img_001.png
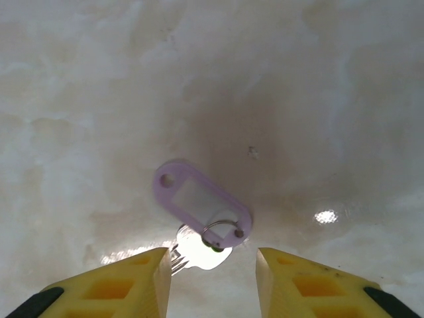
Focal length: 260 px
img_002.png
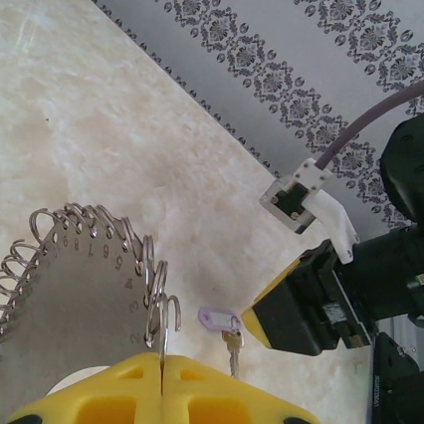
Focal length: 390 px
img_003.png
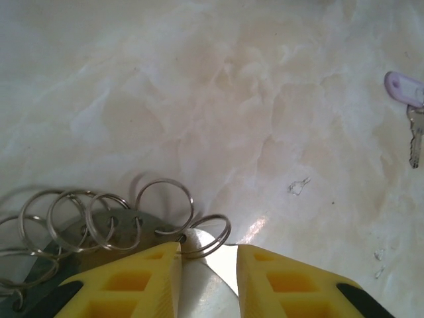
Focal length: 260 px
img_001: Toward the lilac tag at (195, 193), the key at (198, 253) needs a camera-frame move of 0cm to the left, 3cm up and 1cm back.
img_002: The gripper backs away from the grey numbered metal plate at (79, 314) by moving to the right.
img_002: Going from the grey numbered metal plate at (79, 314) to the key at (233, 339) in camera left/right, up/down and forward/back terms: 10cm to the right, 7cm down and 22cm forward.
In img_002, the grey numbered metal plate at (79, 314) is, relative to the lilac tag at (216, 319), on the left.
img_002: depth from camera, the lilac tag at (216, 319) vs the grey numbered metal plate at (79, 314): farther
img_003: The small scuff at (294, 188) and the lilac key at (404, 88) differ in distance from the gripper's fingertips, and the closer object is the small scuff.
